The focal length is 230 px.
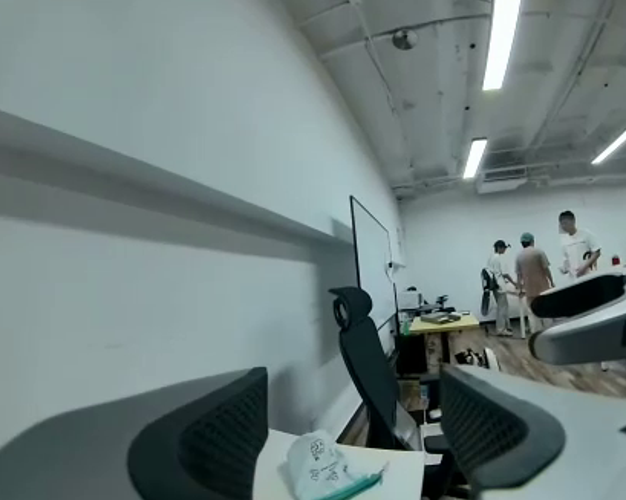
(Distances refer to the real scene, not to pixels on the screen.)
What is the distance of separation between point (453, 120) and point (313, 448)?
370.0 centimetres

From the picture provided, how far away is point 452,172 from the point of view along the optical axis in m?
3.908

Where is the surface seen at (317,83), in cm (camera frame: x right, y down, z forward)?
(-0.5, -128.7, 157.4)

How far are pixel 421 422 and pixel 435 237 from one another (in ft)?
13.847

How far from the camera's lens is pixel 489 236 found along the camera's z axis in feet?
12.683

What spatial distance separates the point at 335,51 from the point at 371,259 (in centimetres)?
173.7

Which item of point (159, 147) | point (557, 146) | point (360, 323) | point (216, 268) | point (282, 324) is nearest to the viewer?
point (159, 147)

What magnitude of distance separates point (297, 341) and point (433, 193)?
4610 millimetres

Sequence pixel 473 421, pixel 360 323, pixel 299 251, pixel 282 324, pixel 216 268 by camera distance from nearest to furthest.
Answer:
1. pixel 473 421
2. pixel 216 268
3. pixel 360 323
4. pixel 282 324
5. pixel 299 251

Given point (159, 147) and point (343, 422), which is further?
point (343, 422)

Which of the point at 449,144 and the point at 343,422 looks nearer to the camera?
the point at 343,422

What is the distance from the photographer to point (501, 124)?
2.540 meters

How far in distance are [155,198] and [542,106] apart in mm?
4352

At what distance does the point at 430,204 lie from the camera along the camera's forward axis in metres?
4.504

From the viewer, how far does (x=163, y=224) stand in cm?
67.5

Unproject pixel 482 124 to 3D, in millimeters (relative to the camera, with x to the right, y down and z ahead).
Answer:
(2447, -1933, 2614)

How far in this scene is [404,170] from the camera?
12.188ft

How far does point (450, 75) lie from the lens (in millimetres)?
1908

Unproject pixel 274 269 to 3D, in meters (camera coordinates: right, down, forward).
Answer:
(-0.189, 0.097, 1.136)

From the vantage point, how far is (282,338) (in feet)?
3.637

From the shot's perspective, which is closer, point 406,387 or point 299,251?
point 299,251

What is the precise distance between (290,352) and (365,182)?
193.8 centimetres

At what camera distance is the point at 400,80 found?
2.067 meters
